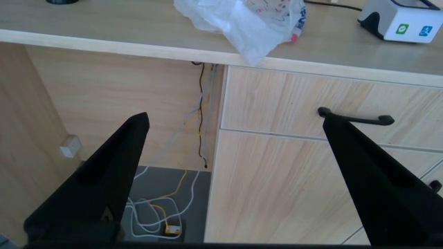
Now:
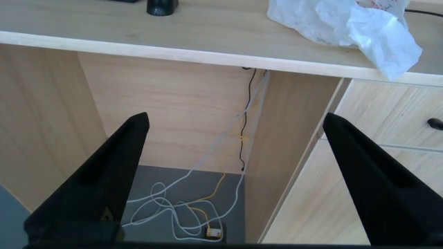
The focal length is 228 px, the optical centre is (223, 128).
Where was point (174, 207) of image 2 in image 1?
[134, 204]
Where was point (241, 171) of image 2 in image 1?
[205, 168]
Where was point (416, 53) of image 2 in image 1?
[273, 38]
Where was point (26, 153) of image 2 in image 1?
out of view
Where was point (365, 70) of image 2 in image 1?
[233, 55]
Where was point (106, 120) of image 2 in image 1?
[66, 117]
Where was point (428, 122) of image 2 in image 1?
[318, 110]
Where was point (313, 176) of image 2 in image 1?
[228, 168]
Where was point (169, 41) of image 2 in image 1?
[46, 28]
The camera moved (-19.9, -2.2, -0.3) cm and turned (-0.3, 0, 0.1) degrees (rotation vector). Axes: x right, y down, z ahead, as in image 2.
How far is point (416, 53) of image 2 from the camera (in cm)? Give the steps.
Same point in image 1: (273, 38)
Lens distortion: small
Corrected for the turn = (273, 38) rotated by (0.3, 0, -0.1) degrees = (273, 37)
Parallax in x = 273 - 416 = -143 px
Pixels from centre = 273 - 223 = 50 px
Depth = (focal length * move right - pixels from centre * move ahead) / parallax = (228 * (-19.9) - 50 * (-0.3)) / (-143) = (-4537.2 - (-15)) / (-143) = -4522.2 / (-143) = 31.6 cm
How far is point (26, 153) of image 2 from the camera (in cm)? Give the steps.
Same point in image 1: out of view, so can't triangulate
Depth by eye ~ 68.6 cm
